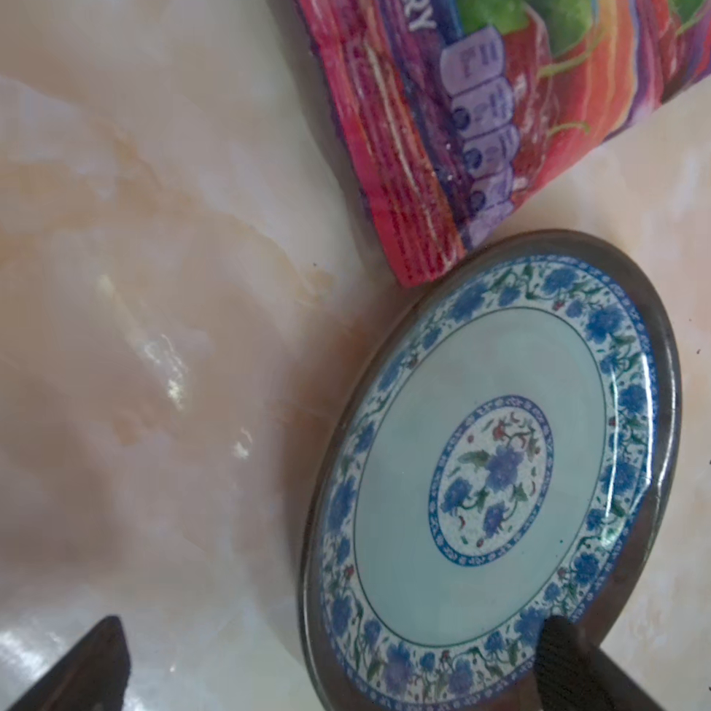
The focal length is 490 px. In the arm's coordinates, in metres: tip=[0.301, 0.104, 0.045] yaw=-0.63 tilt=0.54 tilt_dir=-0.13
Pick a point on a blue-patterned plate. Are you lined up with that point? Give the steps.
Blue-patterned plate: at (503, 454)
Going straight down, the gripper lands at: (263, 543)
Error right in the picture ≈ 0.081 m
Error up in the picture ≈ 0.007 m
Picture right, in the arm's axes = (cos(yaw), sin(yaw)) = (cos(-0.63), sin(-0.63)) = (0.808, -0.589)
Picture up, in the arm's axes = (-sin(yaw), cos(yaw)) = (0.589, 0.808)
Move = error right × picture right + error up × picture up = 0.081 × (0.808, -0.589) + 0.007 × (0.589, 0.808) = (0.070, -0.042) m
Target = tip + move = (0.301, 0.104) + (0.070, -0.042) = (0.371, 0.062) m
Distance to move = √(0.070² + (-0.042)²) = 0.082 m
Lined up (within 0.02 m)? 0.082 ≥ 0.02, so no
